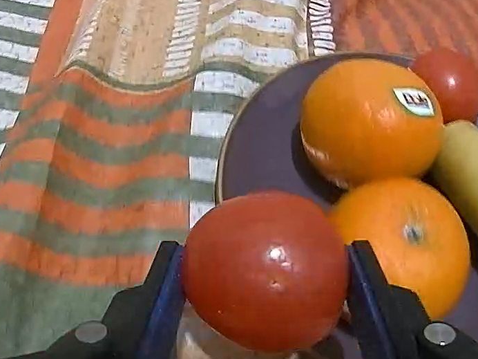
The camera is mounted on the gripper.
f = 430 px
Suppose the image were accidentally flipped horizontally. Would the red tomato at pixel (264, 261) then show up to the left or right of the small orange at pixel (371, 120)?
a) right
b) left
a
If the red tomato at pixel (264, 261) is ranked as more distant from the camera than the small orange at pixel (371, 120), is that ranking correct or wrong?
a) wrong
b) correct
a
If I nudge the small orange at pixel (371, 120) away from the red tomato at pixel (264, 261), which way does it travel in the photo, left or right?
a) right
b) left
a
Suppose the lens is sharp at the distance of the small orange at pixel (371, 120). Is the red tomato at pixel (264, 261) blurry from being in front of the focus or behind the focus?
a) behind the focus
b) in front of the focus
b
